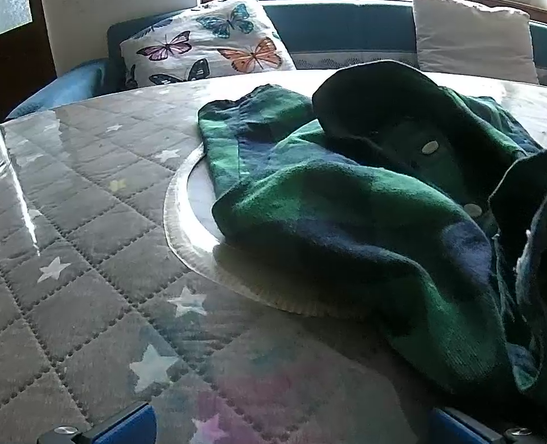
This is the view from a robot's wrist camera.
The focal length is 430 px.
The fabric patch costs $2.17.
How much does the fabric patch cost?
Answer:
$2.17
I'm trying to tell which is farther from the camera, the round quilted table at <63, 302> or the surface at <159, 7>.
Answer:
The surface at <159, 7>
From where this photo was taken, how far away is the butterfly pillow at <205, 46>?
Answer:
Around 155.0 cm
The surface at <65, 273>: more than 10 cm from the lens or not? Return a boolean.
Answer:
True
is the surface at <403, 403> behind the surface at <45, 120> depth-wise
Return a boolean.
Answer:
False
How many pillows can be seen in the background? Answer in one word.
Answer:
Two
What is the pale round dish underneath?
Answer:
The dish is under the plaid garment.
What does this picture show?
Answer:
A green and navy plaid garment lies over a pale round dish on a table with a quilted star pattern, with pillows on a blue seat behind it.
